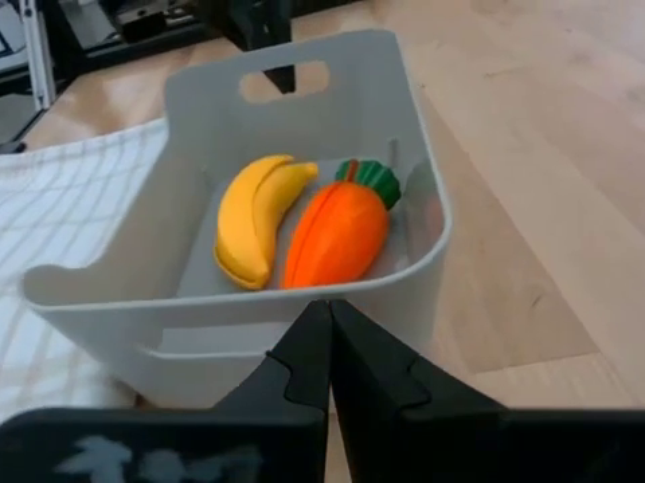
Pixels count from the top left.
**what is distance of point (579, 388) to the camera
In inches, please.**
Roughly 6.3 inches.

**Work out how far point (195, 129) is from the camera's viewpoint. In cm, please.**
Its depth is about 26.2 centimetres.

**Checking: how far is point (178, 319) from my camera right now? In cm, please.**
Roughly 12.2 centimetres from the viewpoint.

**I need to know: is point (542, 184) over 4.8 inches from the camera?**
yes

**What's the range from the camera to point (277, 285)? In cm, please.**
It's 21.3 centimetres away.

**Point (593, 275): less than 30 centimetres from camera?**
yes

